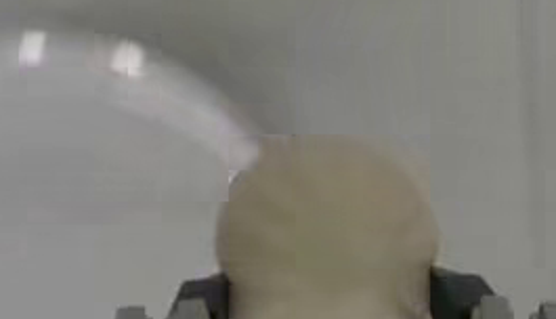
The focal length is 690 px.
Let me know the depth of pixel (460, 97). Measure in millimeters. Pixel (460, 97) sits about 512 millimeters away.
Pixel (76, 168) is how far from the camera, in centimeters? Close to 41.1 centimeters.
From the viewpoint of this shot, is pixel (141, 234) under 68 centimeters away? yes
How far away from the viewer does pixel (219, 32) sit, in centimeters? Roughly 45.0 centimeters.
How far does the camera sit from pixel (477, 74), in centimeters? Around 51.8 centimeters.
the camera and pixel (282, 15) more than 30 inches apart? no
